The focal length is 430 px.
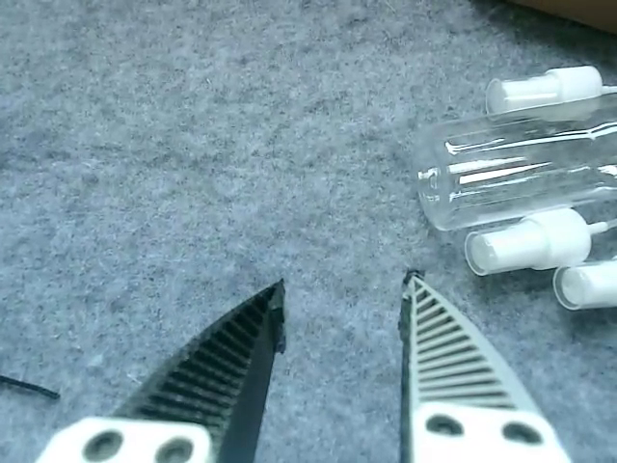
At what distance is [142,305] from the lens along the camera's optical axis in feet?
0.59

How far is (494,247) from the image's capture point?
0.16 meters

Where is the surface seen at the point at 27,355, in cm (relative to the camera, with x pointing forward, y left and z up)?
(17.4, 11.2, -4.9)

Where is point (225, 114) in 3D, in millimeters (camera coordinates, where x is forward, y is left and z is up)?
(202, 38, 55)

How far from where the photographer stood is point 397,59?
0.21m

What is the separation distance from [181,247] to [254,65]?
0.09 metres

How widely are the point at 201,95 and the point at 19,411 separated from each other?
151mm

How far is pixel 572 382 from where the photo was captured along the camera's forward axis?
169mm

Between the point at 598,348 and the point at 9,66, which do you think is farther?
the point at 9,66

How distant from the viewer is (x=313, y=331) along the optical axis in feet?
0.57

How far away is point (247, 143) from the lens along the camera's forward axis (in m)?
0.20

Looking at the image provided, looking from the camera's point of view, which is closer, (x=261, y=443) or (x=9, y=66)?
(x=261, y=443)

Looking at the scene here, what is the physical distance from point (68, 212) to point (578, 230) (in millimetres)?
207

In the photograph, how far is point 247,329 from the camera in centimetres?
10.9

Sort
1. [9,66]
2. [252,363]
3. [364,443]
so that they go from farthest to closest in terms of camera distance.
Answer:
[9,66] → [364,443] → [252,363]

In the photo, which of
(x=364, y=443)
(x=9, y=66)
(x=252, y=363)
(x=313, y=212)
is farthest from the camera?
(x=9, y=66)

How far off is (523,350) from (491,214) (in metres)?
0.06

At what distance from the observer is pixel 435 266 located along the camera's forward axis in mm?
182

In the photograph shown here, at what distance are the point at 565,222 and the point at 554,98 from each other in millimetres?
56

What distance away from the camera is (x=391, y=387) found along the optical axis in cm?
16.9

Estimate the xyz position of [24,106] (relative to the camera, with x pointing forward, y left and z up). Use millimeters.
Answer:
(204, 132, 59)

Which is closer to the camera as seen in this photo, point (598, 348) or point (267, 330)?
point (267, 330)

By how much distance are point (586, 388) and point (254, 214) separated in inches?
5.85
